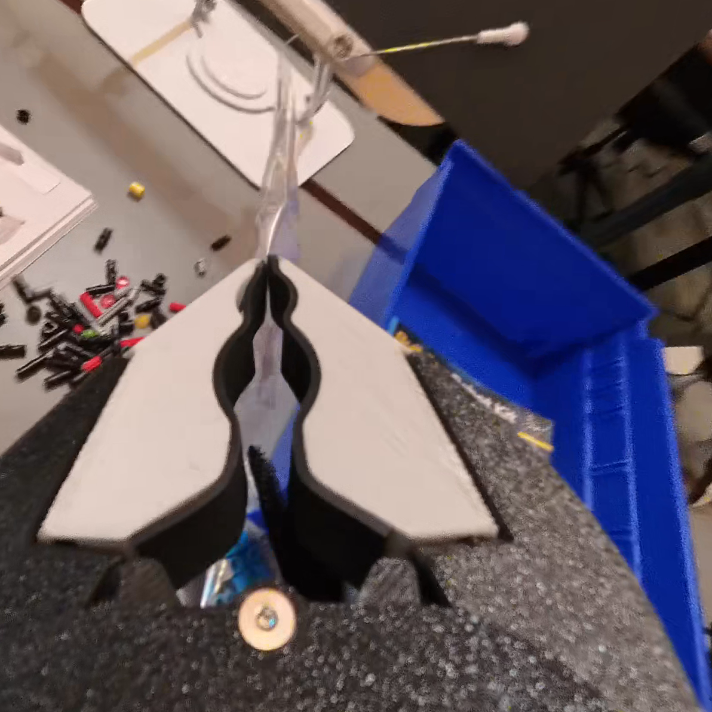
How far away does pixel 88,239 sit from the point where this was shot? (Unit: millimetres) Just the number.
263

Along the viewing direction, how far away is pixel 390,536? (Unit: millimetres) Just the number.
68

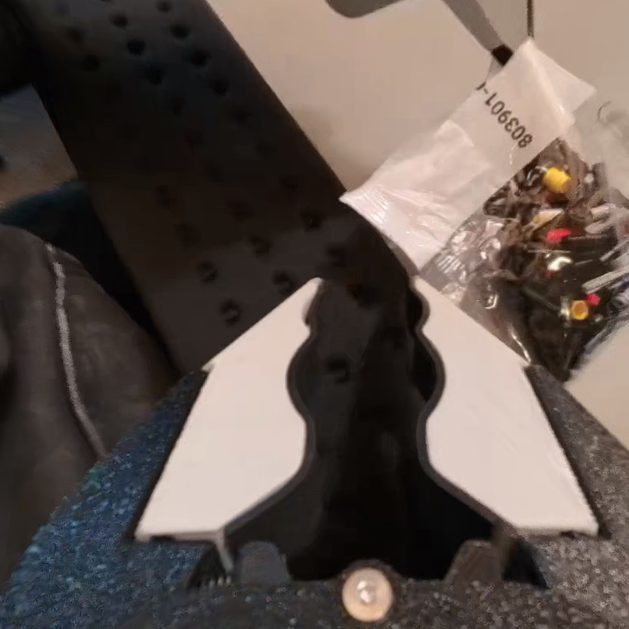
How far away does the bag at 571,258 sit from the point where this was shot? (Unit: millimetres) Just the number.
137

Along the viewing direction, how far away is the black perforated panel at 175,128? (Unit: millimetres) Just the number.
207

